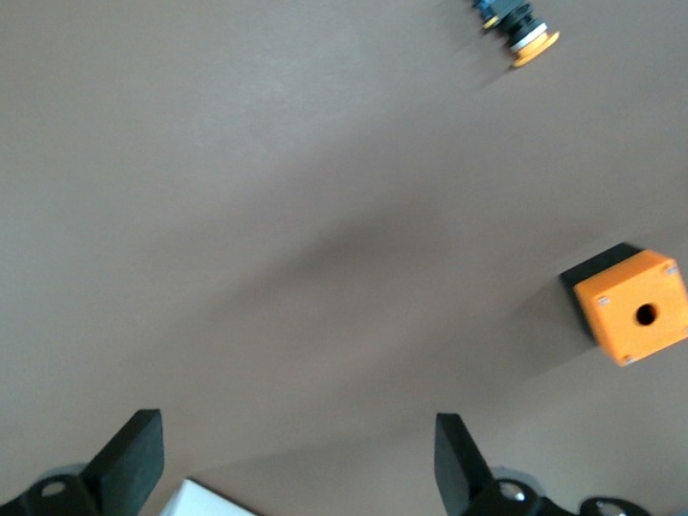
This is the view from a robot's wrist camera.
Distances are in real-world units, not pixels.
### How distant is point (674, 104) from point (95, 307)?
57.4 centimeters

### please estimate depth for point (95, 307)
45.2 centimeters

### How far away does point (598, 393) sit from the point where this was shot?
50.3 centimeters

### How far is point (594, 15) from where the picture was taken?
39.5 centimeters

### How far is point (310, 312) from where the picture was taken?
46.2 centimeters

